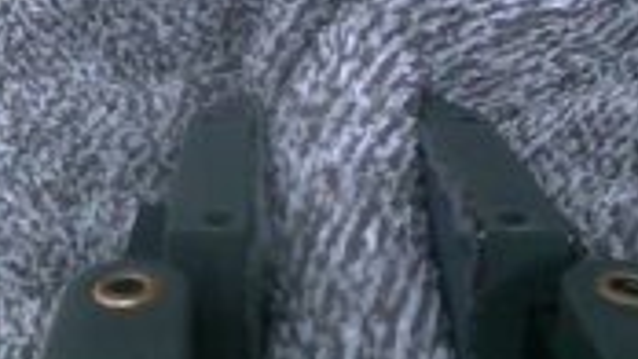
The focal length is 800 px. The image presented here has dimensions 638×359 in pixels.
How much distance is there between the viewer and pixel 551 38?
9.6 cm

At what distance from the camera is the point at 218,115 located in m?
0.09

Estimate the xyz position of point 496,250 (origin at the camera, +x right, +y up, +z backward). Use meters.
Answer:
(0.016, -0.006, -0.072)

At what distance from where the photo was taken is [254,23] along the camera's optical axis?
10.1 cm

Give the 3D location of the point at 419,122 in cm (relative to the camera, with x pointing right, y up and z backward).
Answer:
(1.1, 0.7, -9.0)

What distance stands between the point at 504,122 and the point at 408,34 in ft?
0.05

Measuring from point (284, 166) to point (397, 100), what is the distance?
1.5cm

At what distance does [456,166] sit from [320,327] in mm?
21

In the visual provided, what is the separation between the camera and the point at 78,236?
96mm

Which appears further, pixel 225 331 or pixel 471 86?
pixel 471 86

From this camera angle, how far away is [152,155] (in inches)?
3.92

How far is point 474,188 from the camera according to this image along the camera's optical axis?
0.08 metres

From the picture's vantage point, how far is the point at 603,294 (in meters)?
0.07

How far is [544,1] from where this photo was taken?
96mm

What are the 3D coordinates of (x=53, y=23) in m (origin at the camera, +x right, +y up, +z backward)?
(-0.036, 0.021, -0.105)

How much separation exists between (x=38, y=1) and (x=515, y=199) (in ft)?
0.22

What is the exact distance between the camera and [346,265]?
81 mm

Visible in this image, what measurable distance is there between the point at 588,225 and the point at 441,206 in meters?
0.02
